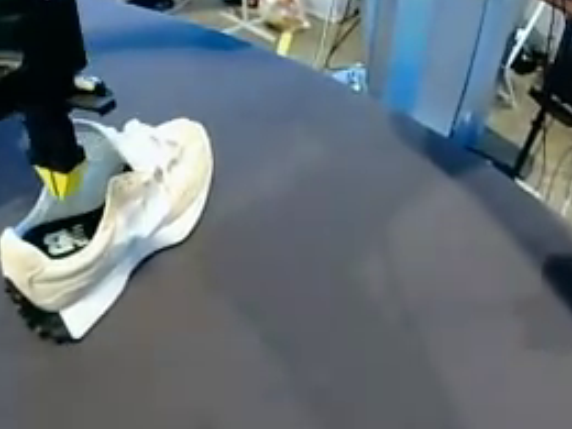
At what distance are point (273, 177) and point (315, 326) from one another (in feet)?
0.66

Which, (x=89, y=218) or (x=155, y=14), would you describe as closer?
(x=89, y=218)

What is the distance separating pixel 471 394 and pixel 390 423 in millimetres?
92

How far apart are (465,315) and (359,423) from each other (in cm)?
16.7

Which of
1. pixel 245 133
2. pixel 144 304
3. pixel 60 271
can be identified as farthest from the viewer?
pixel 245 133

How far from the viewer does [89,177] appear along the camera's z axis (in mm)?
416

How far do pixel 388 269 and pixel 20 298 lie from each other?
375 mm

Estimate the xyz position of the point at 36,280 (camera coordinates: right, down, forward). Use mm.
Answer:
(-208, 54, 347)

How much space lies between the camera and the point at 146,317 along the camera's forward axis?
423 millimetres

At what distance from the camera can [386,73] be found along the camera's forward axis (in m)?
0.99

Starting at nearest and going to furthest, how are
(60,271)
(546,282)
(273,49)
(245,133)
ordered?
(60,271), (546,282), (245,133), (273,49)

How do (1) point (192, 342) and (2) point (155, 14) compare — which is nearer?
(1) point (192, 342)

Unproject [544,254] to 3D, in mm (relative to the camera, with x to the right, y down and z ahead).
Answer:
(334, 36, 525)

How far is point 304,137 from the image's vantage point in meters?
0.61

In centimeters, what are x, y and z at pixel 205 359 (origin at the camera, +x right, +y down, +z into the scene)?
(-7.0, 13.1, 40.2)

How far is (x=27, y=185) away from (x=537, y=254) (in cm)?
65.4

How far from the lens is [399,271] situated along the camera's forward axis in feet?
1.59

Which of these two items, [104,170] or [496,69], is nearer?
[104,170]

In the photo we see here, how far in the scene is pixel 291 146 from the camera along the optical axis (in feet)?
1.97

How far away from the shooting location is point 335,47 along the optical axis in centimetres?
234.2

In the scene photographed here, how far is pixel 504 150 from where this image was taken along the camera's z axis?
1.92 meters

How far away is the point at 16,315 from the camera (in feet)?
1.34

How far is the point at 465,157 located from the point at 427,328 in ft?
0.93
